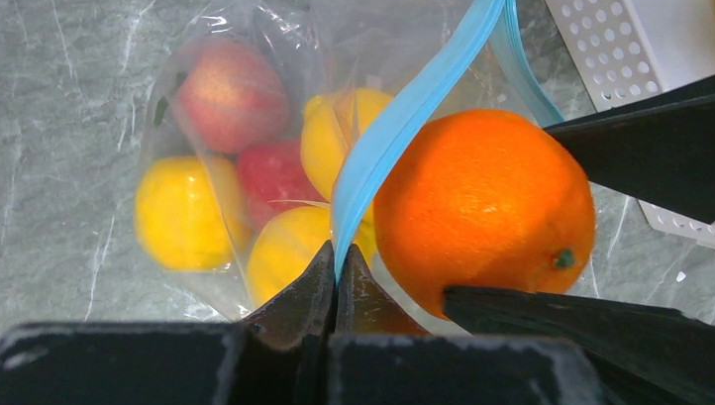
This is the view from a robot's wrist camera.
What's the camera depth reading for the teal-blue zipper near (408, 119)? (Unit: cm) 11.5 cm.
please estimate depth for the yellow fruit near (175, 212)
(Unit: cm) 24.9 cm.
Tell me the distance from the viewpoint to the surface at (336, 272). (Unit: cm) 11.2 cm.
